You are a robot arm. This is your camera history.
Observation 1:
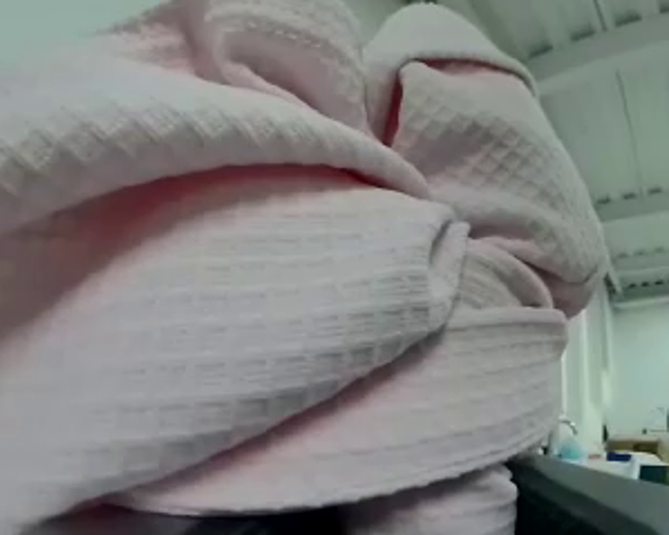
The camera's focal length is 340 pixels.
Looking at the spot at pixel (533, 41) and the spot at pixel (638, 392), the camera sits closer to the spot at pixel (533, 41).
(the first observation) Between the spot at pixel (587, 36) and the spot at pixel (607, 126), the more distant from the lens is the spot at pixel (607, 126).
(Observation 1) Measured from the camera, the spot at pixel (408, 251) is 0.07 m away.
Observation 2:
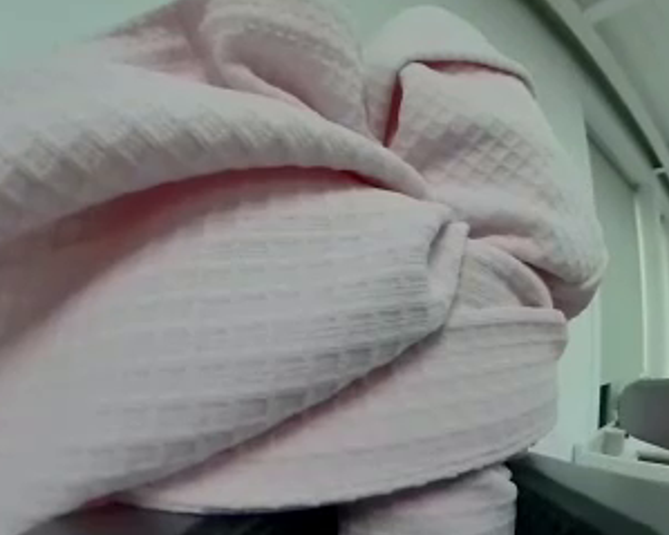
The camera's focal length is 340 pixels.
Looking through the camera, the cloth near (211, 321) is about 0.06 m away.
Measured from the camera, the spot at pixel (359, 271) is 0.07 m away.
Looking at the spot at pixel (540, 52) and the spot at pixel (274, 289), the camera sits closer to the spot at pixel (274, 289).
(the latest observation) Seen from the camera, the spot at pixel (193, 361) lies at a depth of 0.06 m.
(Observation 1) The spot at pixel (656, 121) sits 1.48 m from the camera.
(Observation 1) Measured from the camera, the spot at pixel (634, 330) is 3.33 m away.
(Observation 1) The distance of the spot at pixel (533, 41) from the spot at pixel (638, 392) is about 4.43 m.
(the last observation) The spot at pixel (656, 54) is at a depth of 1.22 m.
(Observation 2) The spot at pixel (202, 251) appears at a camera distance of 0.07 m.
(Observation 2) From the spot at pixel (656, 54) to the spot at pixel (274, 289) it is 2.50 m.
